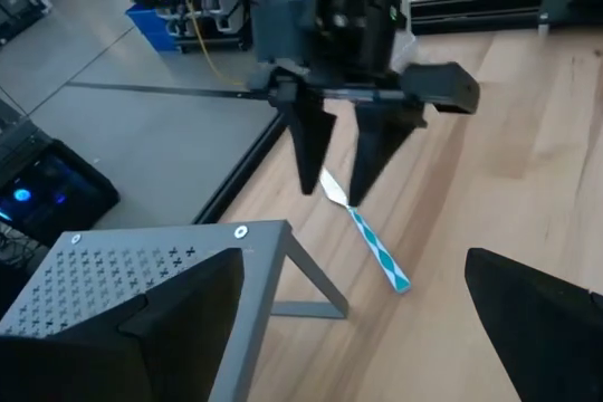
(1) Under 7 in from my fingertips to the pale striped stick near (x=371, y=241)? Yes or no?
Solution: No.
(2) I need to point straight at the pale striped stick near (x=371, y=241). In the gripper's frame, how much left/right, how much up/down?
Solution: Right by 1.5 in and down by 4.3 in.
